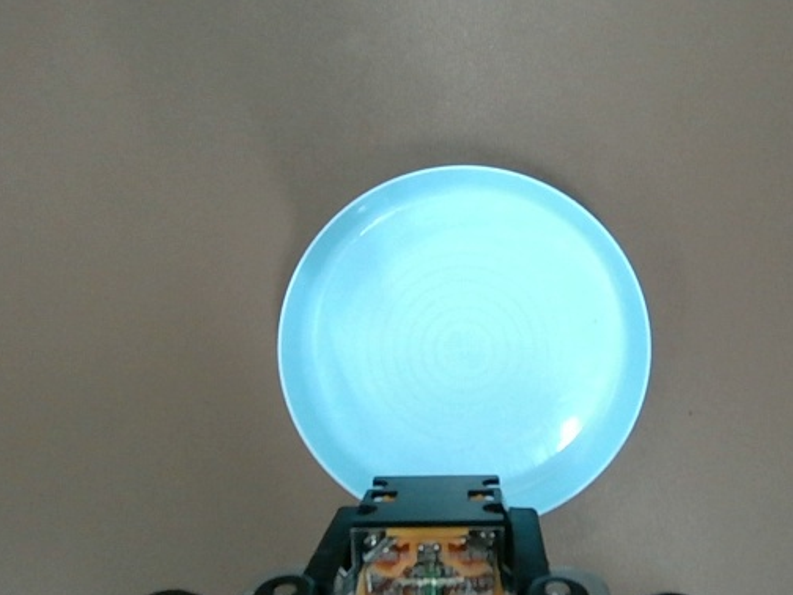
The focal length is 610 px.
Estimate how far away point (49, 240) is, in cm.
31.1
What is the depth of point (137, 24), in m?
0.293
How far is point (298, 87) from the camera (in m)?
0.299
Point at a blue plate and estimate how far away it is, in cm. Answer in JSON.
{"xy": [466, 329], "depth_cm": 31.7}
